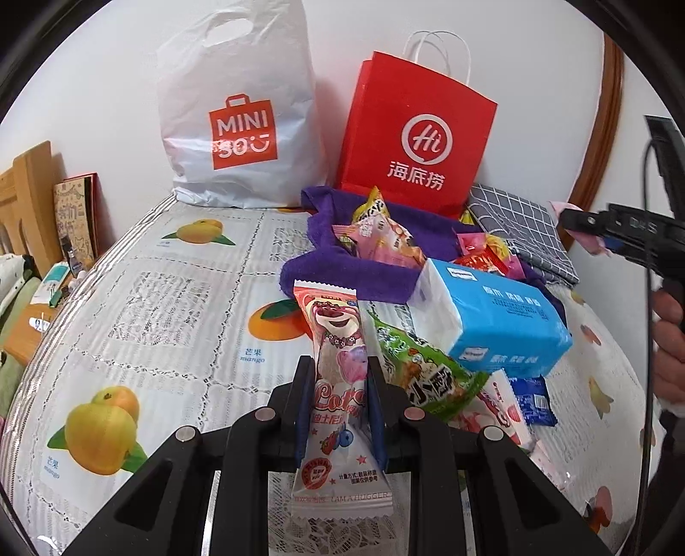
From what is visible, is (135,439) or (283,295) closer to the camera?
(135,439)

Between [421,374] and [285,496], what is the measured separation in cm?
9.6

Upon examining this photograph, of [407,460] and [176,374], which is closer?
[407,460]

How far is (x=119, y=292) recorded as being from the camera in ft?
0.577

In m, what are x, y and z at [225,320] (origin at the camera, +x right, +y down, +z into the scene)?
(-0.085, 0.018, 0.188)

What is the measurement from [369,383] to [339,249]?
0.474 feet

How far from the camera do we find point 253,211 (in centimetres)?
34.4

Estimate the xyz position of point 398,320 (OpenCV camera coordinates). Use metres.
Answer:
(0.055, 0.022, 0.231)

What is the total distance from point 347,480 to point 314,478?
11 mm

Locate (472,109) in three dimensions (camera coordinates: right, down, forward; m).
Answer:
(0.213, -0.296, 0.296)

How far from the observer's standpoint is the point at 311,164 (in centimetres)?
34.1

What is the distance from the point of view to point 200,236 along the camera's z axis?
266mm

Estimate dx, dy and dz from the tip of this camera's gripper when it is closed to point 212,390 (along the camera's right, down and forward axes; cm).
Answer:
(-7.6, 2.3, 1.0)

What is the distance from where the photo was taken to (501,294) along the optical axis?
0.625ft

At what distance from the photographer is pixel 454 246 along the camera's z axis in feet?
1.306

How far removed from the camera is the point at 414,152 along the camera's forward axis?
347mm

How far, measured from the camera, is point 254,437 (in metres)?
0.064

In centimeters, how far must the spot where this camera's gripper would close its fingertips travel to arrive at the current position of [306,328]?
7.4

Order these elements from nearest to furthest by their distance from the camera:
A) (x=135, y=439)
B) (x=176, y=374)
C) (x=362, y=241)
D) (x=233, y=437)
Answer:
1. (x=233, y=437)
2. (x=135, y=439)
3. (x=176, y=374)
4. (x=362, y=241)

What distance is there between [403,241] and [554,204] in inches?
25.61

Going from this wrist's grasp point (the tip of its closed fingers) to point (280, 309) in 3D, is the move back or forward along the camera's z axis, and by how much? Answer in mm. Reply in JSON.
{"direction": "forward", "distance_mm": 79}

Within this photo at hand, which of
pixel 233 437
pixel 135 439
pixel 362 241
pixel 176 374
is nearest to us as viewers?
pixel 233 437

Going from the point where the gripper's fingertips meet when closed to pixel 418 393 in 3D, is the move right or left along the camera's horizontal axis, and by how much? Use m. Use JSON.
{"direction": "right", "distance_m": 0.043}

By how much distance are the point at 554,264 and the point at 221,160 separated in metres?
0.608

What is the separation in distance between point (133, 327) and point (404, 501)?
0.712 ft

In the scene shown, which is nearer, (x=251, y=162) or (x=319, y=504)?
(x=319, y=504)

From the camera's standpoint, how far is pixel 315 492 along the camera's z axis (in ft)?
0.241
